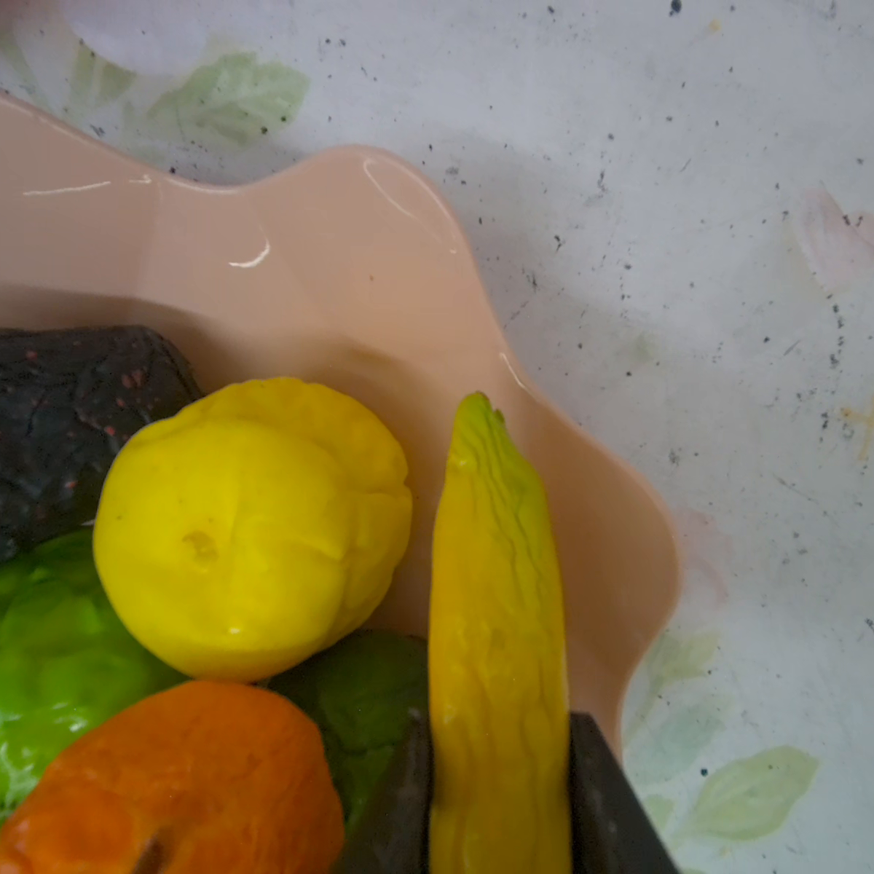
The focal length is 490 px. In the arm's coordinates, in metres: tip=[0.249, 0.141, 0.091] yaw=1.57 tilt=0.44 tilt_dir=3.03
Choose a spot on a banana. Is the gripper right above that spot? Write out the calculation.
Banana: at (496, 591)
Going straight down, the gripper lands at: (494, 743)
Offset right in the picture: about 0.000 m
Offset up in the picture: about 0.029 m
Picture right, in the arm's axes = (cos(yaw), sin(yaw)) = (cos(1.57), sin(1.57)) = (0.001, 1.000)
Picture up, in the arm's axes = (-sin(yaw), cos(yaw)) = (-1.000, 0.001)
Move = offset right * picture right + offset up * picture up = 0.000 * (0.001, 1.000) + 0.029 * (-1.000, 0.001) = (-0.029, 0.000) m
New position = tip + move = (0.249, 0.141) + (-0.029, 0.000) = (0.220, 0.141) m
Length of the move = sqrt((-0.029)^2 + 0.000^2) = 0.029 m
Lined up (within 0.02 m)? 0.029 >= 0.02, so no
